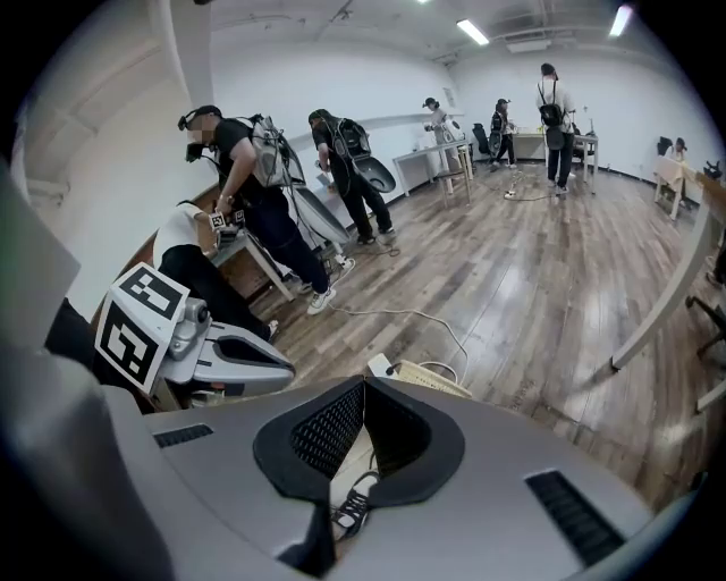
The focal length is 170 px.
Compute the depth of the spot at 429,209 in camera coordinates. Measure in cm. 206.1 centimetres
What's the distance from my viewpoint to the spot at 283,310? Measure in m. 1.533 metres
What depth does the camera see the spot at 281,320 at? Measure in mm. 1419 millimetres
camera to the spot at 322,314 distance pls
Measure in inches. 49.8 inches
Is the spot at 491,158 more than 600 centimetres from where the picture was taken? no
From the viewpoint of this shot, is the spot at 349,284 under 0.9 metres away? no
